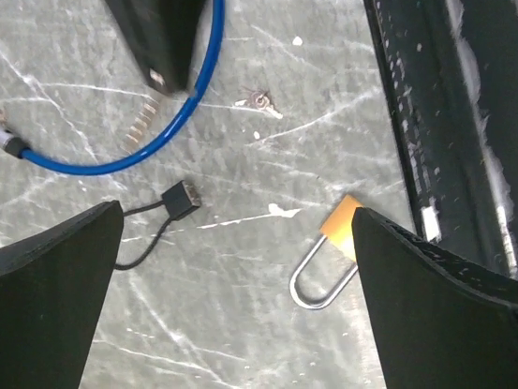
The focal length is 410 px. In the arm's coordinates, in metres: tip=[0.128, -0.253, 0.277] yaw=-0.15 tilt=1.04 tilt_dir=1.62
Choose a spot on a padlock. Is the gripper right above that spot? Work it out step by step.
Padlock: at (335, 229)
Going straight down, the gripper lands at: (330, 215)
Error right in the picture ≈ 0.005 m
Error up in the picture ≈ -0.012 m
Picture right, in the arm's axes = (cos(yaw), sin(yaw)) = (cos(-0.15), sin(-0.15)) = (0.989, -0.149)
Picture up, in the arm's axes = (-sin(yaw), cos(yaw)) = (0.149, 0.989)
Move = error right × picture right + error up × picture up = 0.005 × (0.989, -0.149) + (-0.012) × (0.149, 0.989) = (0.003, -0.013) m
Target = tip + move = (0.128, -0.253) + (0.003, -0.013) = (0.131, -0.266) m
Distance to move = √(0.003² + (-0.013)²) = 0.013 m
Lined up (within 0.02 m)? 0.013 < 0.02, so yes
